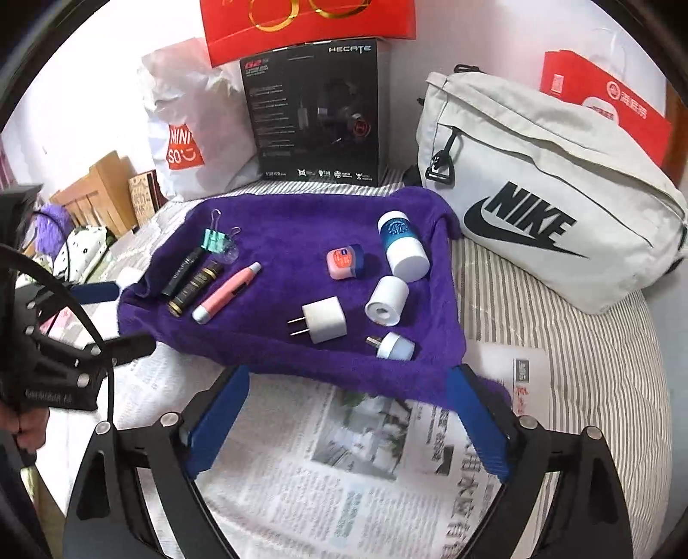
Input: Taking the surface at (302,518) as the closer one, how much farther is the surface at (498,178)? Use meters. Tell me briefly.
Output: Close to 0.092 m.
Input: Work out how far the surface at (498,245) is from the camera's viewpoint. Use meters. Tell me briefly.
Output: Depth: 0.258 m.
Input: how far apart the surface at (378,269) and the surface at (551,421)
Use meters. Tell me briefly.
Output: approx 0.219 m
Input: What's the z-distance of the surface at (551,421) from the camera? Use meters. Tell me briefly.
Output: Maybe 0.152 m.
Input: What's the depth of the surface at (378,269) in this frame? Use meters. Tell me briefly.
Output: About 0.263 m from the camera.
